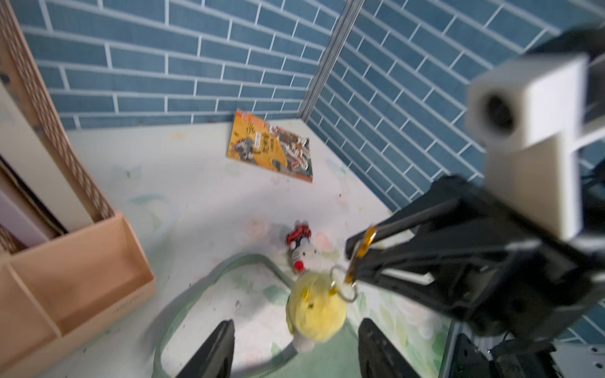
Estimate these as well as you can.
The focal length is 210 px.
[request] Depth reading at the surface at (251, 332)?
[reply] approx. 0.296 m
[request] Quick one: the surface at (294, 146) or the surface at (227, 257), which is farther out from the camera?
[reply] the surface at (294, 146)
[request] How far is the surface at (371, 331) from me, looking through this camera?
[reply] approx. 0.079 m
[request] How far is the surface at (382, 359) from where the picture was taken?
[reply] approx. 0.066 m
